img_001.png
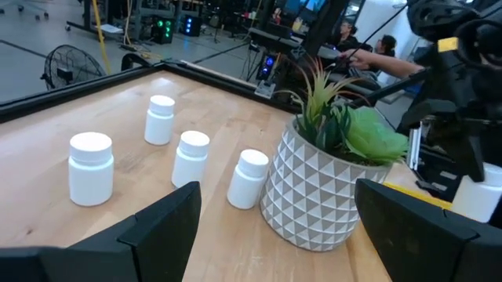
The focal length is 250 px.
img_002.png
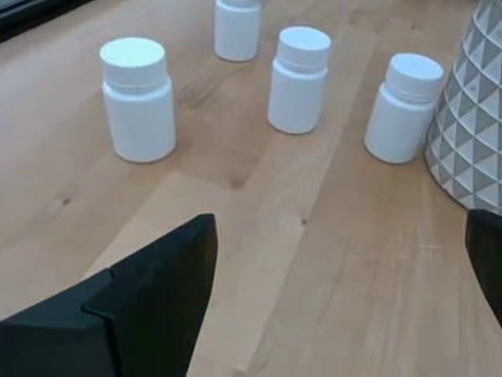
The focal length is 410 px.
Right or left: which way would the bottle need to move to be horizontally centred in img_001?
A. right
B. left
A. right
